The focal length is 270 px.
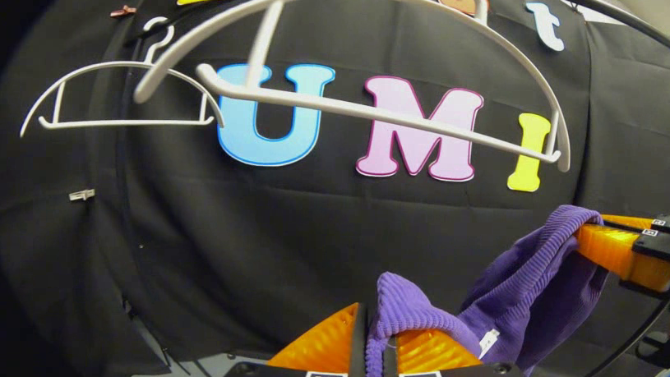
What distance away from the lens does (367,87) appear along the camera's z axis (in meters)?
0.603

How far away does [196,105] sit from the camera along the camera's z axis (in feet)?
2.026

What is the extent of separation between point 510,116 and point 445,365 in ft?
2.562

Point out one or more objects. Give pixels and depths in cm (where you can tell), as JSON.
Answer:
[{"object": "black cloth wall", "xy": [309, 234], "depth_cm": 67.6}, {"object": "purple knitted garment", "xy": [523, 291], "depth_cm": 12.8}, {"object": "bare white hanger", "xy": [375, 115]}]

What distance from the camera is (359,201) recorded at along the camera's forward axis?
0.652 m

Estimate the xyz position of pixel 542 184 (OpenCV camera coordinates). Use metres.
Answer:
(0.634, -0.009, 0.628)

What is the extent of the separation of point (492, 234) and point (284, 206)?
0.592 m

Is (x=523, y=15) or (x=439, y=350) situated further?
(x=523, y=15)

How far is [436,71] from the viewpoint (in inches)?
24.31

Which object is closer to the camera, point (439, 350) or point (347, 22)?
point (439, 350)

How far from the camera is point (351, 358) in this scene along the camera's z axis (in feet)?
0.271

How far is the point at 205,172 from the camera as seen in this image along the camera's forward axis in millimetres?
638

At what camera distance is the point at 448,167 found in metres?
0.622

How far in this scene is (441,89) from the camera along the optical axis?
0.621 m

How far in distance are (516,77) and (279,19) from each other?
744mm

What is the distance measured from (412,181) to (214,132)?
529mm

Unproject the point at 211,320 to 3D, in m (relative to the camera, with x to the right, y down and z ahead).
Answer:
(-0.491, 0.567, 0.807)
